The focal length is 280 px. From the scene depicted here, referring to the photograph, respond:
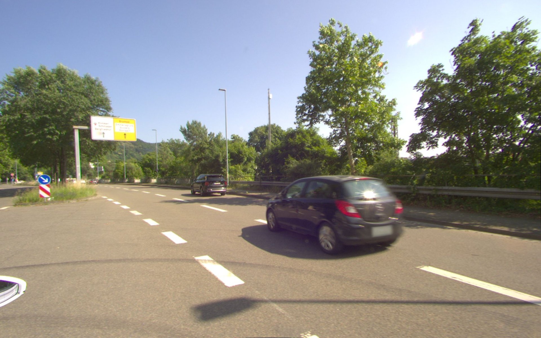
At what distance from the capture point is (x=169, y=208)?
13.2m

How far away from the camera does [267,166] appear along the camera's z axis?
84.0 ft

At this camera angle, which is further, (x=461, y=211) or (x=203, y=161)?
(x=203, y=161)

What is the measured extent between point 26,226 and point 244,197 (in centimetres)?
1250

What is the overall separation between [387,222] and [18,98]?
34.0 meters

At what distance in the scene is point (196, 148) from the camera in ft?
140

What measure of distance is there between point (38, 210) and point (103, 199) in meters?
5.42

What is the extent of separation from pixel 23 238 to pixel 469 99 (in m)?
14.0

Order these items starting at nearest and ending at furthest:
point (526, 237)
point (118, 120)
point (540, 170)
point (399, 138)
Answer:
point (526, 237), point (540, 170), point (399, 138), point (118, 120)

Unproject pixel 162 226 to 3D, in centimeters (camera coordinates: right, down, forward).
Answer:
(-334, 154, 850)

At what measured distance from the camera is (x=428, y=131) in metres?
10.9

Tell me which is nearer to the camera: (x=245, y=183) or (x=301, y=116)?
(x=301, y=116)

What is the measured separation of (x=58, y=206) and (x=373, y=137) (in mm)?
19606

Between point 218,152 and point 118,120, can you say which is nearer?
point 118,120

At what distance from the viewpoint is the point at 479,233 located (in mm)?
7153

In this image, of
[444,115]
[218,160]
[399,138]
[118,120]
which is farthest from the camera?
[218,160]

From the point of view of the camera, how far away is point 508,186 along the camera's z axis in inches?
352

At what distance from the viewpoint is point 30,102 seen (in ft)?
84.9

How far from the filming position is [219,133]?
34492 mm

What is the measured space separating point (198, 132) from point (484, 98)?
34.9m

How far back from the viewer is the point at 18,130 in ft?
89.7

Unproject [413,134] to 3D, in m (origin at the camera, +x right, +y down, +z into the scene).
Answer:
(6.74, -1.78, 13.04)

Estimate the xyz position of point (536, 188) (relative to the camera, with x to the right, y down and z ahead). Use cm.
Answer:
(801, 40, 835)
